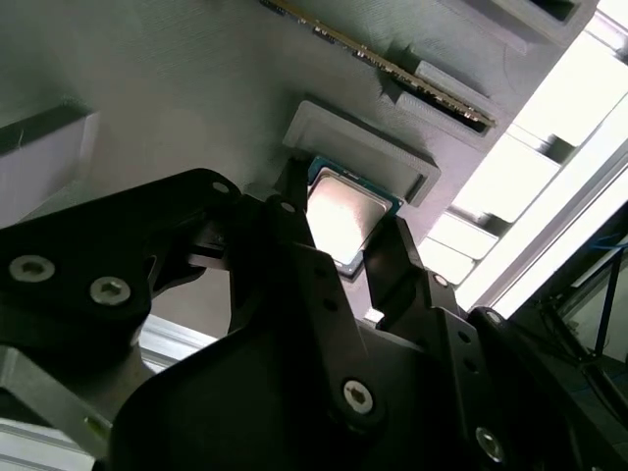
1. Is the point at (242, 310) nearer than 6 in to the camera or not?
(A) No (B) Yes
(B) Yes
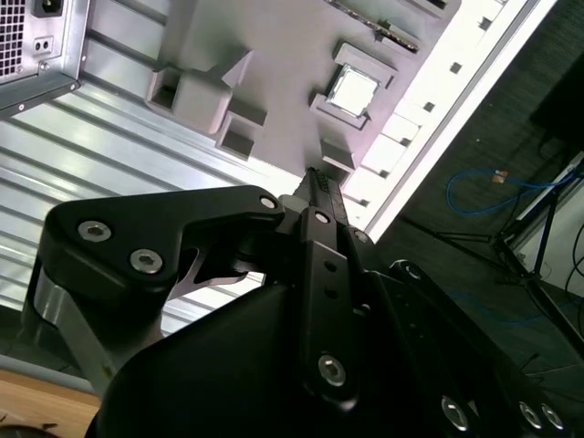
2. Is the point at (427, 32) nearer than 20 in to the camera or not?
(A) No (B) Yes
(B) Yes
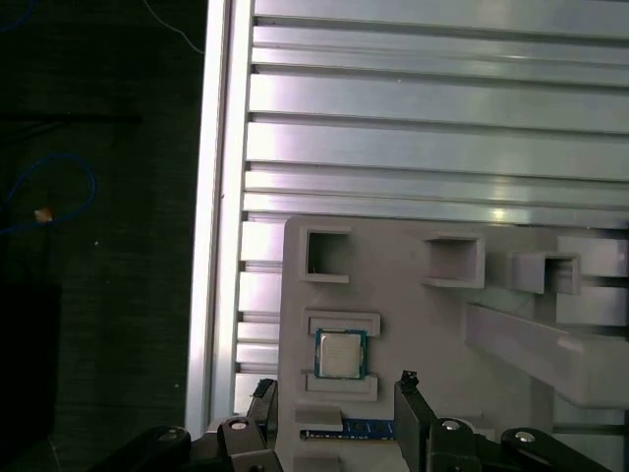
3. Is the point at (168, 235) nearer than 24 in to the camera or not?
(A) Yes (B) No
(B) No
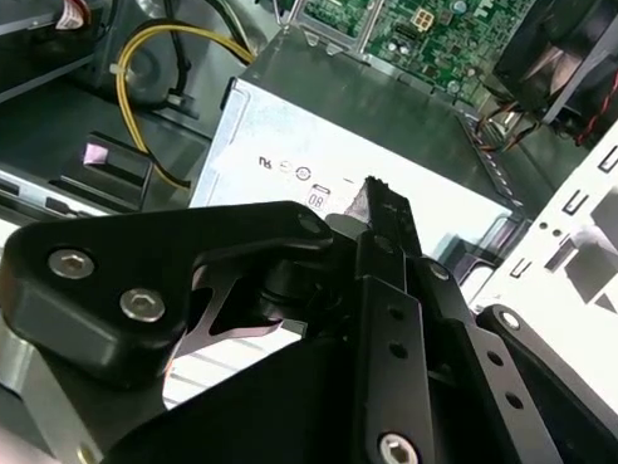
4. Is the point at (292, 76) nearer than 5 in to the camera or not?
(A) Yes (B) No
(B) No
